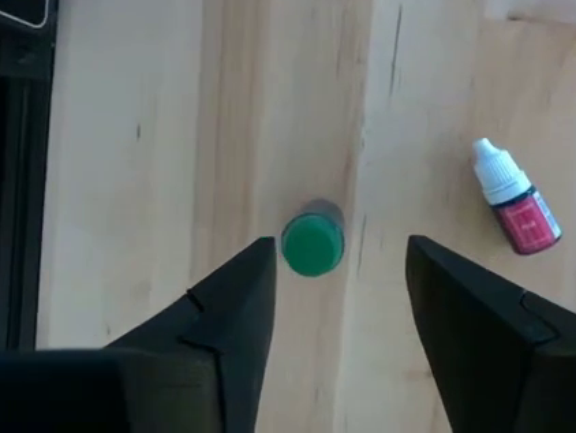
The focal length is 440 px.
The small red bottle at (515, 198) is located 0.089 meters from the end effector's fingertips.
